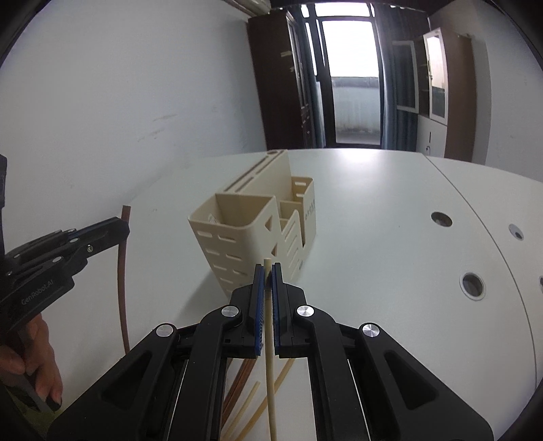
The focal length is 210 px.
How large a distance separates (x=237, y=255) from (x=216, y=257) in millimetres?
31

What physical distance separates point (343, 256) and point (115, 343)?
15.59 inches

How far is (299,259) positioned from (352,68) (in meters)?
3.055

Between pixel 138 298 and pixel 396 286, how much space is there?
411mm

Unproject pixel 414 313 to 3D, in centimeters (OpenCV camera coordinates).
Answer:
(18.4, 11.7, 20.4)

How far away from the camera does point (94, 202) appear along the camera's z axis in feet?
1.862

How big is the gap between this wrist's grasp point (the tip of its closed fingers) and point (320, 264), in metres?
0.193

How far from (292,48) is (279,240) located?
208.5cm

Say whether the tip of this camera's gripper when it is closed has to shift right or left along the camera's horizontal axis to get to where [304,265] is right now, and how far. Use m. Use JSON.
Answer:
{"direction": "right", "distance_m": 0.049}

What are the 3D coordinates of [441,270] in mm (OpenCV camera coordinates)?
(266, 76, 240)

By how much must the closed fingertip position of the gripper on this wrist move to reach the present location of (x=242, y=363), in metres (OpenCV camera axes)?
(-0.034, 0.127, 0.071)

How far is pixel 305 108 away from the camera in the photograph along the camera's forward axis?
2.028 m

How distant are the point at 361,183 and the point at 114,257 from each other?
2.099 feet

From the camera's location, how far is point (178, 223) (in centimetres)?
46.9

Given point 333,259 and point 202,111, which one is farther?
point 202,111

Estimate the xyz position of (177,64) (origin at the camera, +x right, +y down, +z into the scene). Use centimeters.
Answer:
(-52.3, -87.7, 82.4)

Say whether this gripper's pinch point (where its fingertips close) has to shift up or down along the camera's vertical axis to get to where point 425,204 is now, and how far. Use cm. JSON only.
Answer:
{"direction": "up", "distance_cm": 7.7}

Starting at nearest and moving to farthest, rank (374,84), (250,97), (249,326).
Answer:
1. (249,326)
2. (250,97)
3. (374,84)

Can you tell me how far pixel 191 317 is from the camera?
26.0 centimetres

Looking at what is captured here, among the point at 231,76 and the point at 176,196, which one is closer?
the point at 176,196

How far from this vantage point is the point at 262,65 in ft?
5.405

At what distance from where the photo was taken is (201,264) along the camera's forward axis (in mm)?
348

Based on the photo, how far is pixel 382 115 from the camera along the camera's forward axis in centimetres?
233.5

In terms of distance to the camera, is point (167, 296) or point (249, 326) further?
point (167, 296)

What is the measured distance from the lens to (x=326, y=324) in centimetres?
7.2

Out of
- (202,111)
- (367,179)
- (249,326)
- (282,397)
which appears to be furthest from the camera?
(202,111)

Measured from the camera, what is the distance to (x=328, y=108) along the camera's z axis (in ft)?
8.490
